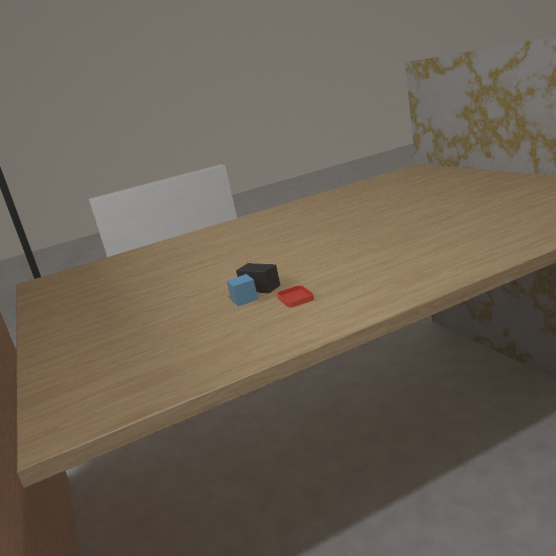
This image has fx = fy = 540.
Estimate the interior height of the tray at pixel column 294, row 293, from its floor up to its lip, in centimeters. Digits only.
0.9
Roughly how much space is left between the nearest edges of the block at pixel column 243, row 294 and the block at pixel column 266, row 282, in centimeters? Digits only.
0.7
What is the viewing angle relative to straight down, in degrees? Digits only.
70
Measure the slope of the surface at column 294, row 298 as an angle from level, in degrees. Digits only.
5
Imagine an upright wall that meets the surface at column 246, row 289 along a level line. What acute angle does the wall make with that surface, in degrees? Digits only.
0
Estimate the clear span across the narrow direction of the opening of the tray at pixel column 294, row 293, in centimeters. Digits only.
5.1
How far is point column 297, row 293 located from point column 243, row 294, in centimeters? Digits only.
10.7
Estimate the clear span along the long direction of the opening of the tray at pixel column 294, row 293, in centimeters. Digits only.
6.5
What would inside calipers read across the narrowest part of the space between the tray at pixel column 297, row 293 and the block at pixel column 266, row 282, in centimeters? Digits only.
3.4
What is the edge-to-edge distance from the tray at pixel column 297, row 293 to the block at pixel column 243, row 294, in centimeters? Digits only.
4.2
